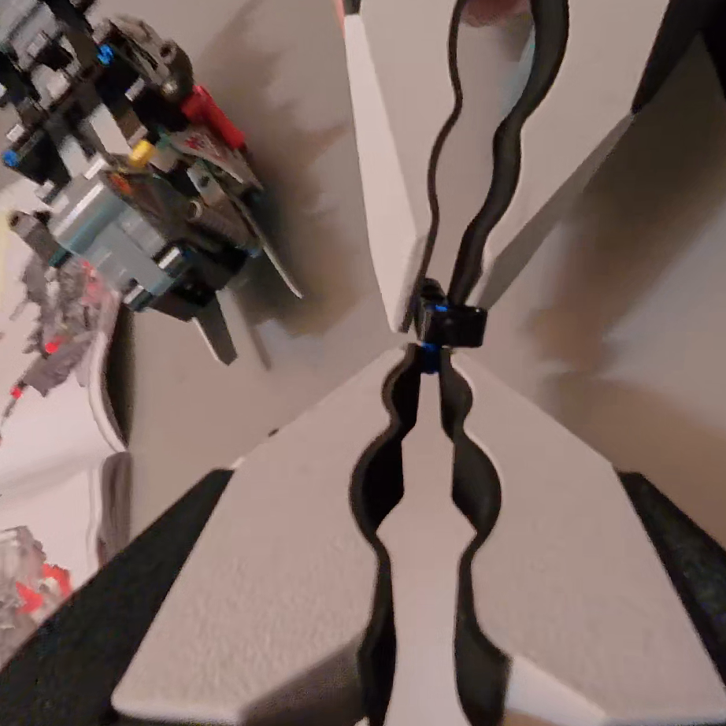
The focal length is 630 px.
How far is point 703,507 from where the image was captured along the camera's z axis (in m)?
0.155

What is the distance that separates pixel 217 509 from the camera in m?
0.090

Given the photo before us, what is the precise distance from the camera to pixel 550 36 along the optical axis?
0.464ft

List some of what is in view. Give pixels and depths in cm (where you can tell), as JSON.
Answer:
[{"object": "blue pin", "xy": [430, 357]}, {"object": "open instruction booklet", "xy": [20, 401], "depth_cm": 30.9}, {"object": "white table", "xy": [690, 401], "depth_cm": 16.6}, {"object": "small black connector", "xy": [455, 319], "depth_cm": 14.3}, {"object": "partly built model", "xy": [135, 164], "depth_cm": 21.3}]

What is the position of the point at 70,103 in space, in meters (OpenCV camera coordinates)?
(-0.094, -0.083, 0.230)

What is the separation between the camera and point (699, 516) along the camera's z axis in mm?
155

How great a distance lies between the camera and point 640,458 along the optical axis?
6.60 inches

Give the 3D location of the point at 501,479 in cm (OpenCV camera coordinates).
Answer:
(2.1, 1.8, 9.2)

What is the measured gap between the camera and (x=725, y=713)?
5.8 centimetres

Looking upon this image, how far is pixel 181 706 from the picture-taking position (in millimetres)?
64

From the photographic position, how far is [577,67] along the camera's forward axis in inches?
5.30
